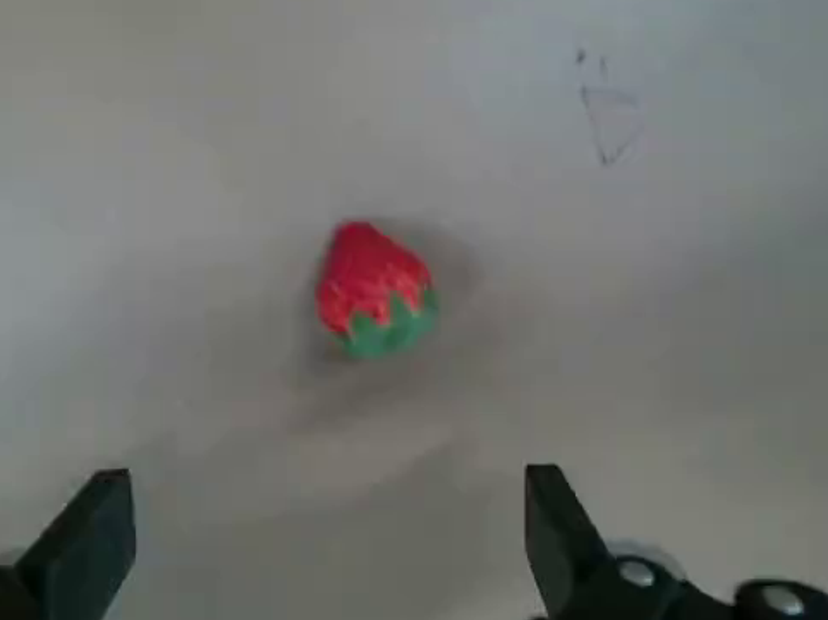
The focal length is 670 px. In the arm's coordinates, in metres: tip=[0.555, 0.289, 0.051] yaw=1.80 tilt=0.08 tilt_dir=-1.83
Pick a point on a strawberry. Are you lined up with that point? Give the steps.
Strawberry: at (375, 294)
Spot straight below the gripper: (352, 415)
Offset right in the image ~ 0.009 m
Offset up in the image ~ 0.039 m
Image right, in the arm's axes = (cos(yaw), sin(yaw)) = (cos(1.80), sin(1.80)) = (-0.227, 0.974)
Image up, in the arm's axes = (-sin(yaw), cos(yaw)) = (-0.974, -0.227)
Move = offset right * image right + offset up * image up = 0.009 * (-0.227, 0.974) + 0.039 * (-0.974, -0.227) = (-0.040, 0.000) m
Target = tip + move = (0.555, 0.289) + (-0.040, 0.000) = (0.515, 0.289) m
Length of the move = sqrt((-0.040)**2 + 0.000**2) = 0.040 m
Lined up (within 0.02 m)? 0.040 >= 0.02, so no
